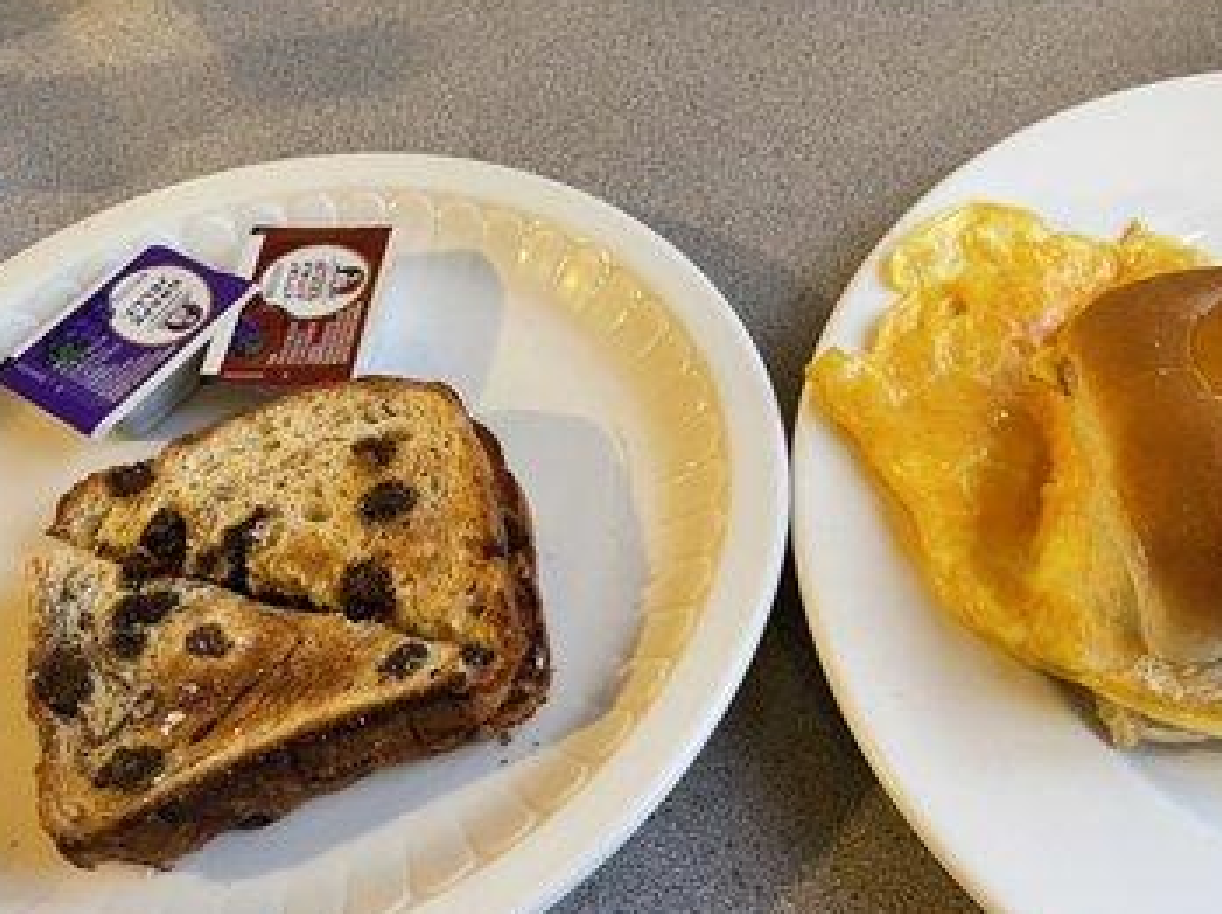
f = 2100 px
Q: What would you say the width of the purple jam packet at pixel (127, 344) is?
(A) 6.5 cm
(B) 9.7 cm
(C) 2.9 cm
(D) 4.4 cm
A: (C)
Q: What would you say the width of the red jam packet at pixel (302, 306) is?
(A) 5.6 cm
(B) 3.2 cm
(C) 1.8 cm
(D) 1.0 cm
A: (B)
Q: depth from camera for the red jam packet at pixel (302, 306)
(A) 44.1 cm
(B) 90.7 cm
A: (A)
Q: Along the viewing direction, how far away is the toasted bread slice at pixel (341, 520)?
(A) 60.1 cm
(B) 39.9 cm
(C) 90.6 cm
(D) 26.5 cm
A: (B)
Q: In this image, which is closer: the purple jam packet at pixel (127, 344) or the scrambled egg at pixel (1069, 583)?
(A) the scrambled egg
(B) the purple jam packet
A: (A)
